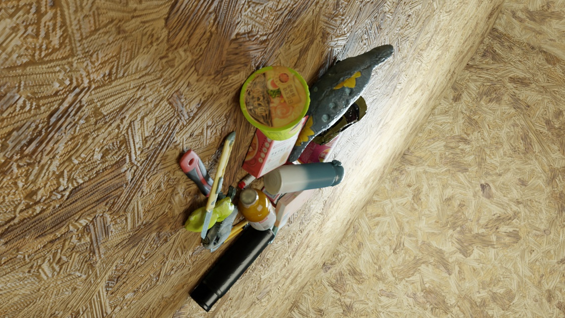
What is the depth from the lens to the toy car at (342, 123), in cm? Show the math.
Edge pixels: (317, 144), (365, 101)
True size across the line of sight ≈ 15.1 cm
Size in the image = sqrt((365 - 317)^2 + (144 - 101)^2) = 64 px
Focal length ≈ 460 px
Distance from the camera = focal length * true size / size in the image = 460 * 15.1 / 64 = 108.5 cm
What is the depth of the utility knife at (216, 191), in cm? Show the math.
Edge pixels: (232, 131), (201, 237)
True size across the line of sight ≈ 19.5 cm
Size in the image = sqrt((232 - 201)^2 + (237 - 131)^2) = 110 px
Distance from the camera = focal length * true size / size in the image = 460 * 19.5 / 110 = 81.5 cm
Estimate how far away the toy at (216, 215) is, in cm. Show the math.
Edge pixels: (184, 226), (234, 206)
True size across the line of sight ≈ 10.1 cm
Size in the image = sqrt((234 - 184)^2 + (226 - 206)^2) = 54 px
Distance from the camera = focal length * true size / size in the image = 460 * 10.1 / 54 = 86.0 cm
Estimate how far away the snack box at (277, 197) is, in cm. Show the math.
Edge pixels: (298, 162), (268, 198)
True size across the line of sight ≈ 11.8 cm
Size in the image = sqrt((298 - 268)^2 + (198 - 162)^2) = 47 px
Distance from the camera = focal length * true size / size in the image = 460 * 11.8 / 47 = 115.5 cm
